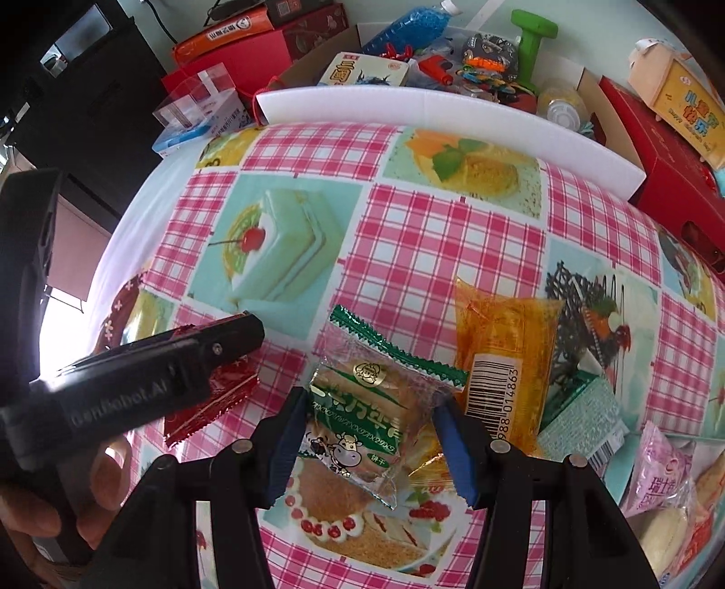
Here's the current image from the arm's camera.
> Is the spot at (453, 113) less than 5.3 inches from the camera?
no
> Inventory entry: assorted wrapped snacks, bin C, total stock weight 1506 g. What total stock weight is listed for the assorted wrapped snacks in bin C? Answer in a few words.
1506 g
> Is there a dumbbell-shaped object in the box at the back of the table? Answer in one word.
Yes
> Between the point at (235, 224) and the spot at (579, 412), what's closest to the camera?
spot at (579, 412)
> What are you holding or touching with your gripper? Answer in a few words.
A clear and green snack packet
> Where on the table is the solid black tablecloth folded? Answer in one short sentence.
The tablecloth isn't solid black; it has pink-and-white checks and pictures of desserts.
